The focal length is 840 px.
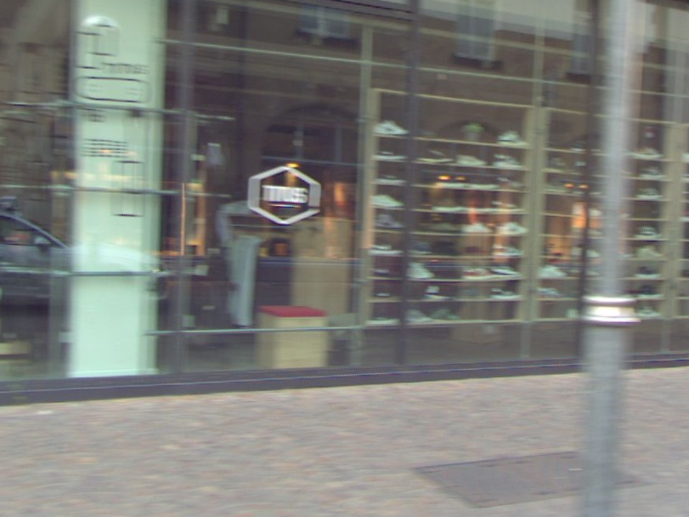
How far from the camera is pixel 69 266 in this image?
6421mm

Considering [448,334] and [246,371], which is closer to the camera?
[246,371]

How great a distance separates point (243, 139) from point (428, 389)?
52.3 feet

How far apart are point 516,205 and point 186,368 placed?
3.49m

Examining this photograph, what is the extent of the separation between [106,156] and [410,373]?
3152mm

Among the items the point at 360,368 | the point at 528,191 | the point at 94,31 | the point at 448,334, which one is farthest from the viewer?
the point at 448,334

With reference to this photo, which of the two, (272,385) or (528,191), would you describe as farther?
(528,191)

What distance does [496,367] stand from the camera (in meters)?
7.91

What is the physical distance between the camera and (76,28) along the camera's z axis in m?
6.46

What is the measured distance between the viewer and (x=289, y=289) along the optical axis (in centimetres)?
860

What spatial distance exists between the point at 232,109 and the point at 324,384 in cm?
1094

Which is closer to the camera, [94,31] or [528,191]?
[94,31]

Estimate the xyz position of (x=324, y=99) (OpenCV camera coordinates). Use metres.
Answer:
(-0.44, -3.28, 17.99)

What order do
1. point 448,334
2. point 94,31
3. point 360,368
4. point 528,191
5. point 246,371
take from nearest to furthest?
point 94,31, point 246,371, point 360,368, point 528,191, point 448,334

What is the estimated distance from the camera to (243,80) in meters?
17.1

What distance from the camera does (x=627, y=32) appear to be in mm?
2645

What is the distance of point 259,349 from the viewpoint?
7.39 metres

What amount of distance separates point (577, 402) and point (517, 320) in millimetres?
1351

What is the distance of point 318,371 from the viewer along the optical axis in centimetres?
699

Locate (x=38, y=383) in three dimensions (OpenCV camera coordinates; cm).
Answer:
(-230, 90, 618)

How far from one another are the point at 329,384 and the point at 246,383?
713 millimetres

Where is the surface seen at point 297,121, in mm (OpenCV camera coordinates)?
(-1124, -3072, 19488)

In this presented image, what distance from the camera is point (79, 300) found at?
653 centimetres
